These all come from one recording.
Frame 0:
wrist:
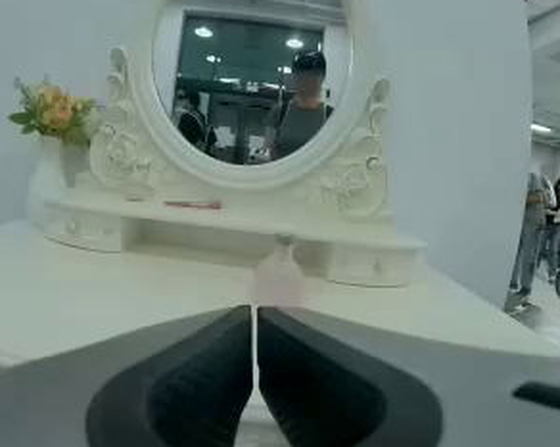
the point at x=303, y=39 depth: 57.5 centimetres
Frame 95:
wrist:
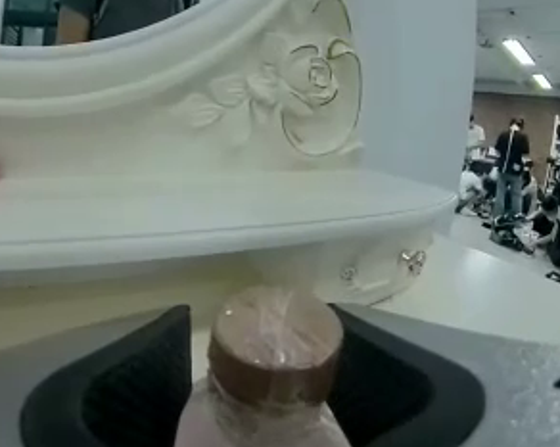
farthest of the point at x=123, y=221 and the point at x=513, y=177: the point at x=513, y=177
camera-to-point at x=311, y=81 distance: 25.1 centimetres
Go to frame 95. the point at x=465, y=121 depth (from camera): 60.9 centimetres
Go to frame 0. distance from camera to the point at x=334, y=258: 52.6 centimetres
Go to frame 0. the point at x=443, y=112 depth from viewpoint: 63.9 centimetres
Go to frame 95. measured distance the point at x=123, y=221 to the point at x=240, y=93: 16.1 centimetres
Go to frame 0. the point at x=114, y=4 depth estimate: 48.9 centimetres
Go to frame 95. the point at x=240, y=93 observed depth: 23.7 centimetres
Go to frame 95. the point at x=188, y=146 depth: 23.1 centimetres
